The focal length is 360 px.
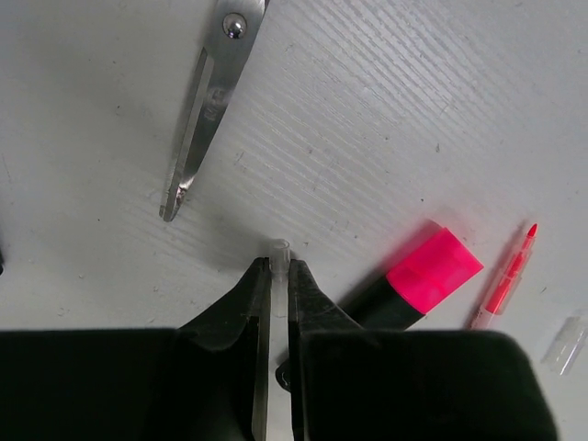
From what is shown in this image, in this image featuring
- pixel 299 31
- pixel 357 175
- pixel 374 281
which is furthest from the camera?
pixel 374 281

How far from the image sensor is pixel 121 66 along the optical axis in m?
0.111

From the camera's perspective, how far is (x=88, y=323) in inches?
5.98

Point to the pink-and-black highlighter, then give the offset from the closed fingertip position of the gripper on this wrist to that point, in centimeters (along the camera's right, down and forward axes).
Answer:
[431, 271], offset (6.0, 0.2, -0.6)

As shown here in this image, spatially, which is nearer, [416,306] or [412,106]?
[412,106]

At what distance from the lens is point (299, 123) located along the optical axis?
126mm

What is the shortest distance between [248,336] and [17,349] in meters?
0.044

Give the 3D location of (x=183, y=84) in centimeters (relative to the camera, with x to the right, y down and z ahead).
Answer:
(-3.7, -4.6, 11.6)

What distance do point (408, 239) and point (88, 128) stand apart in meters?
0.127

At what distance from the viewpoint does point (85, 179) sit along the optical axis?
0.412 feet

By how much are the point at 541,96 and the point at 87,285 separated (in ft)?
0.623

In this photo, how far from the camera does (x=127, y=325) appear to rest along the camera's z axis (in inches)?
6.11

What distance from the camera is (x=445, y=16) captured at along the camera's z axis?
11.6cm

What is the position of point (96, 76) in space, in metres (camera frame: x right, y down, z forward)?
(-0.063, -0.047, 0.112)

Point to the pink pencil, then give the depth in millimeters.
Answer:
(504,280), 163 millimeters

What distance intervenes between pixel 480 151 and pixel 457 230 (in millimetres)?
34

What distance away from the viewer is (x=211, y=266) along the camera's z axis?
14.7cm

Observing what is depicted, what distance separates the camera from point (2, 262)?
135 millimetres

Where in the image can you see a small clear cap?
(277, 248)

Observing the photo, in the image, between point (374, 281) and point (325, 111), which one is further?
point (374, 281)
